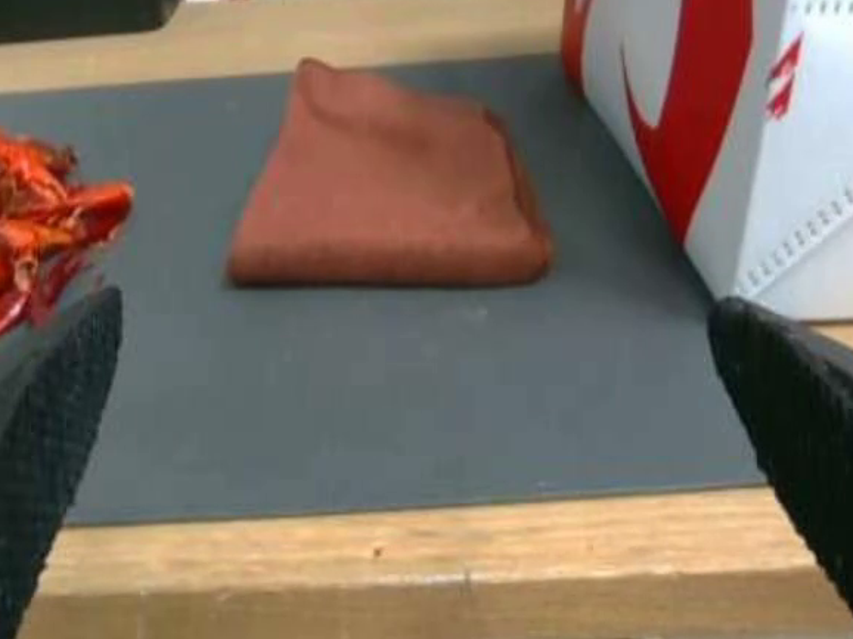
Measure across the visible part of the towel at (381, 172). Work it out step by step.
Real span ≈ 13.9 cm
Endpoints: (262, 171), (525, 174)
Span in the image = √((525 − 262)² + (174 − 171)²) = 263 px
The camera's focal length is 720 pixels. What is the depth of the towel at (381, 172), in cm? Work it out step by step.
Distance = focal length × real span ÷ span in the image = 720 × 13.9 ÷ 263 = 38.1 cm
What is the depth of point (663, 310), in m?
0.31
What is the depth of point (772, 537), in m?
0.22
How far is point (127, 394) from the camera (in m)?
0.29
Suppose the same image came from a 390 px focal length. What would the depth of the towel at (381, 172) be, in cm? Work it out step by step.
Distance = focal length × real span ÷ span in the image = 390 × 13.9 ÷ 263 = 20.6 cm
